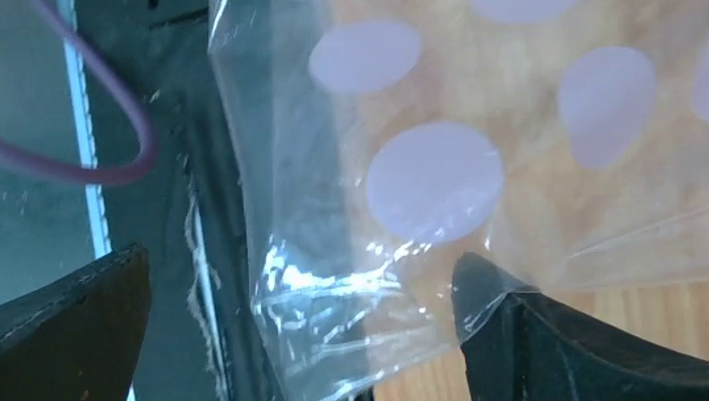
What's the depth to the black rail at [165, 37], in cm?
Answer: 26.6 centimetres
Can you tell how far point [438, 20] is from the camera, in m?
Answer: 0.226 metres
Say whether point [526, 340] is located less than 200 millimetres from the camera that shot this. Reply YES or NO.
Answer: YES
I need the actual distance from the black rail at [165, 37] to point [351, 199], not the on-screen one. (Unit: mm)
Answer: 124 millimetres
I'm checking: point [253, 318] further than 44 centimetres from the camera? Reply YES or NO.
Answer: NO
